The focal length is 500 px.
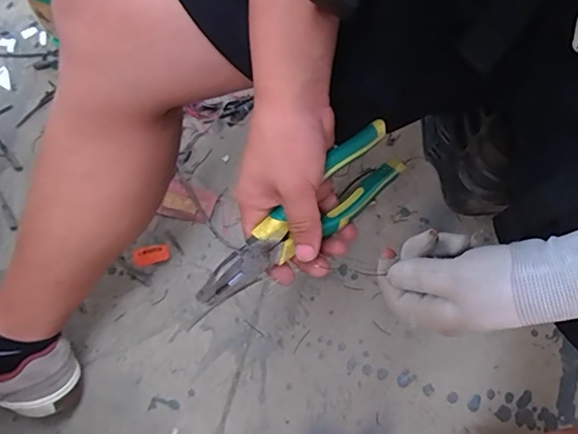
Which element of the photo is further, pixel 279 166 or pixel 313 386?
pixel 313 386

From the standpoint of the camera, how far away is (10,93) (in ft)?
2.72

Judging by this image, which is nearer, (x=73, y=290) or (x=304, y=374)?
(x=73, y=290)

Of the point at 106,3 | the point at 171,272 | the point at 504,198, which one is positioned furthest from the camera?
the point at 171,272

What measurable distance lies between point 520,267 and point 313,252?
0.507 feet

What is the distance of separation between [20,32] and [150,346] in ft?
1.70

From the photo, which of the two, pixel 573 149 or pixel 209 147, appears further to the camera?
pixel 209 147

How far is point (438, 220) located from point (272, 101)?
388mm

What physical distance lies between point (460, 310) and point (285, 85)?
0.651 ft

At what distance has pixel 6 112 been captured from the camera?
0.82m

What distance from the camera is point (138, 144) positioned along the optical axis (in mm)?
507

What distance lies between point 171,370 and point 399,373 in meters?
0.30

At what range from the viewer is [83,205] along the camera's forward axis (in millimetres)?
527

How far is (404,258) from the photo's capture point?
36.8cm

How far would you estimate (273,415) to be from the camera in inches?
25.88

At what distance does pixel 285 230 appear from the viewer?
0.40 metres

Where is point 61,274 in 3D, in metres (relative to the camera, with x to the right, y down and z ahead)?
(-0.230, 0.062, 0.572)

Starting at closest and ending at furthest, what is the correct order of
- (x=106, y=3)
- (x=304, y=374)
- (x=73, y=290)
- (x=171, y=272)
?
(x=106, y=3) → (x=73, y=290) → (x=304, y=374) → (x=171, y=272)

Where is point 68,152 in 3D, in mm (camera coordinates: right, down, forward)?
(-194, -56, 500)

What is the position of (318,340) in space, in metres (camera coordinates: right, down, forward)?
(0.044, 0.166, 0.665)

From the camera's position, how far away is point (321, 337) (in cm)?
66.6

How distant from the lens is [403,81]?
439 mm

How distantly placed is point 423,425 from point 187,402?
0.31 metres
